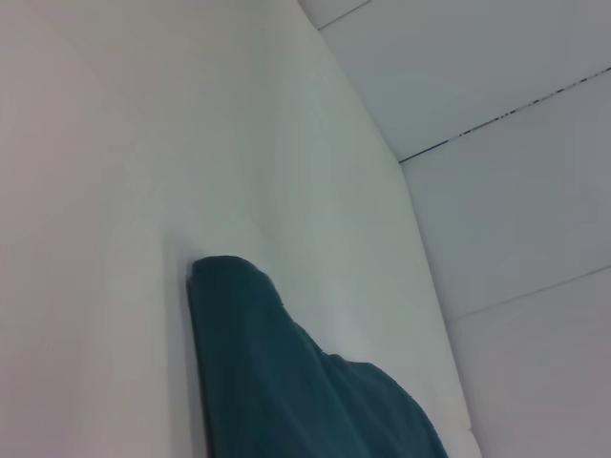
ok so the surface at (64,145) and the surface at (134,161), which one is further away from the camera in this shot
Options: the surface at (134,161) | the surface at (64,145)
the surface at (134,161)
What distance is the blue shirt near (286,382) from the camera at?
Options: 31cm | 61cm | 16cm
31cm
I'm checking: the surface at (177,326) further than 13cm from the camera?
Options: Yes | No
Yes
